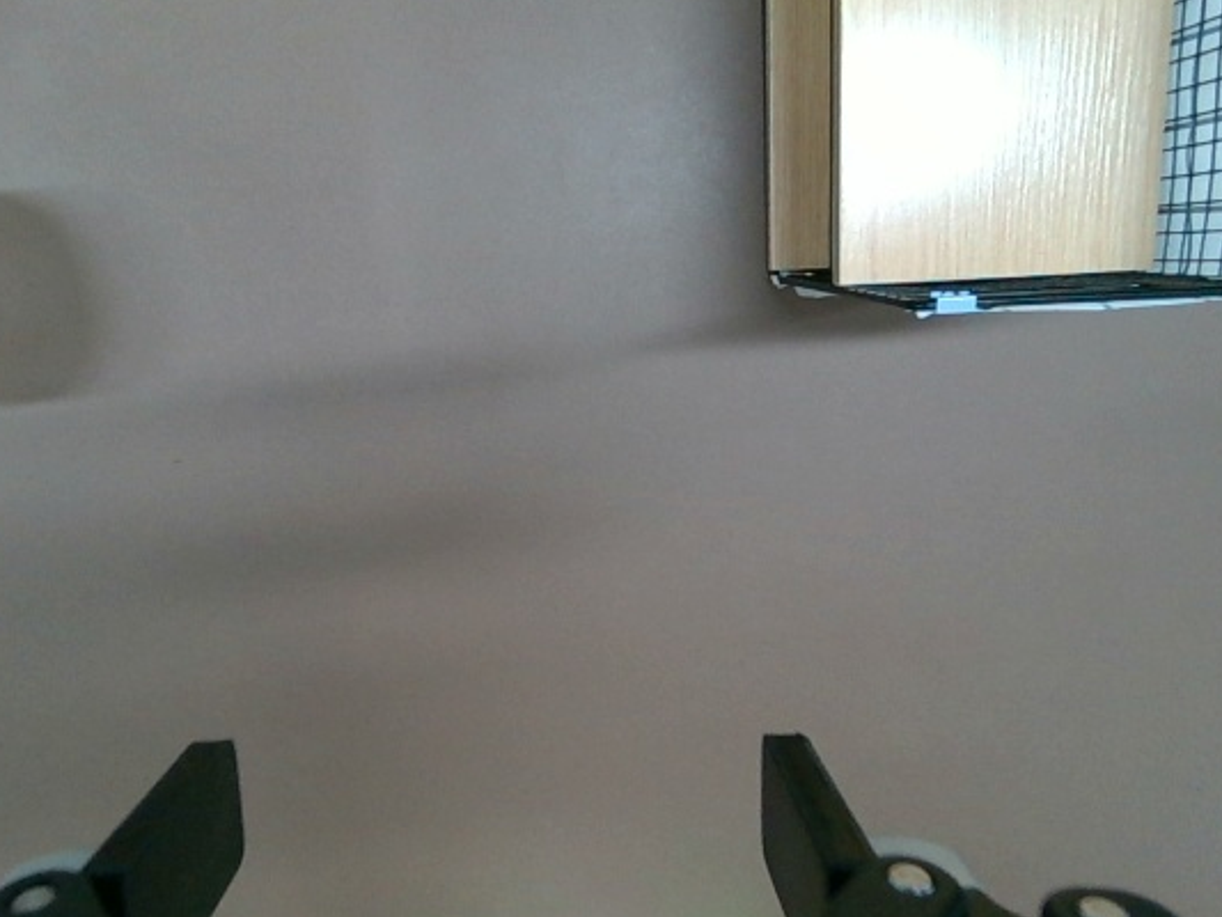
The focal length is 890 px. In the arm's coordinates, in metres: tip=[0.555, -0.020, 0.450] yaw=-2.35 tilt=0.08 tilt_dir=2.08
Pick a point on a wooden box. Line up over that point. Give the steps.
Wooden box: at (968, 81)
Spot straight below the gripper: (567, 371)
Error right in the image ≈ 0.193 m
Error up in the image ≈ 0.152 m
Image right, in the arm's axes = (cos(yaw), sin(yaw)) = (cos(-2.35), sin(-2.35)) = (-0.703, -0.711)
Image up, in the arm's axes = (-sin(yaw), cos(yaw)) = (0.711, -0.703)
Move = error right · image right + error up · image up = 0.193 · (-0.703, -0.711) + 0.152 · (0.711, -0.703) = (-0.028, -0.244) m
New position = tip + move = (0.555, -0.020) + (-0.028, -0.244) = (0.527, -0.264) m
Length of the move = √((-0.028)² + (-0.244)²) = 0.246 m
Lined up already (within 0.02 m)? 0.246 ≥ 0.02, so no
